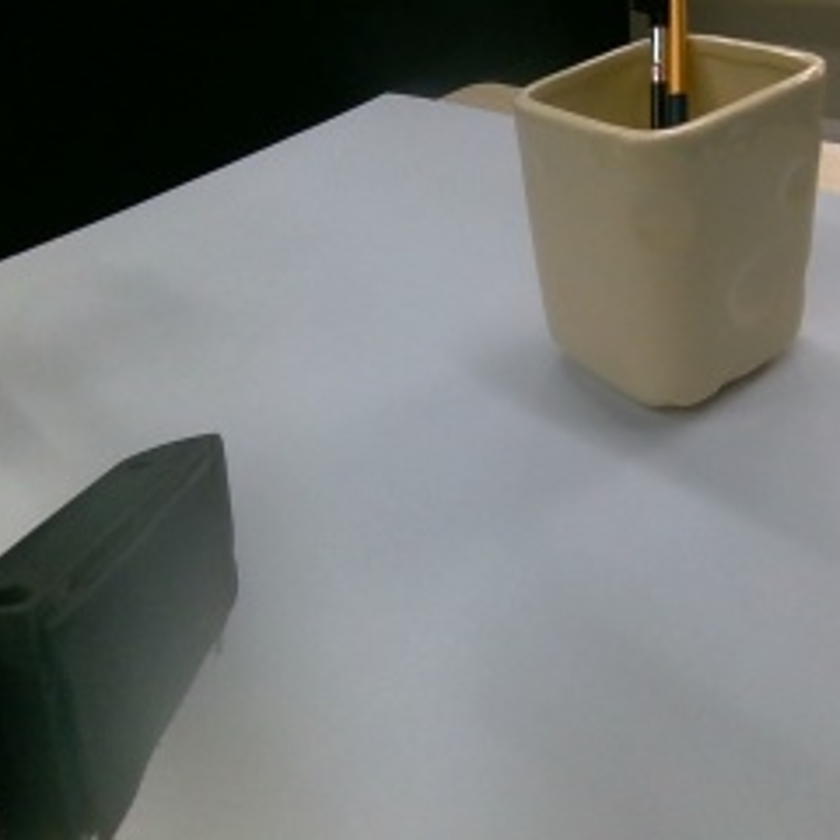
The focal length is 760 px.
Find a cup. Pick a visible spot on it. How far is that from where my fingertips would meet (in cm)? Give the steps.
Where the fingertips would meet: at (555, 461), depth ≈ 11.2 cm
Cup: at (670, 208), depth ≈ 22.8 cm
Ahead = object depth - fingertip depth = 22.8 - 11.2 = 11.6 cm
Right of the fingertips ≈ 4.4 cm
Down from the fingertips ≈ -6.9 cm
Straight-line distance = √(ahead² + right² + down²) = √(11.6² + 4.4² + (-6.9)²) = 14.2 cm
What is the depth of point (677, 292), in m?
0.248
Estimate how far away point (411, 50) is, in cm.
101.6
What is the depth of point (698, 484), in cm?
25.9
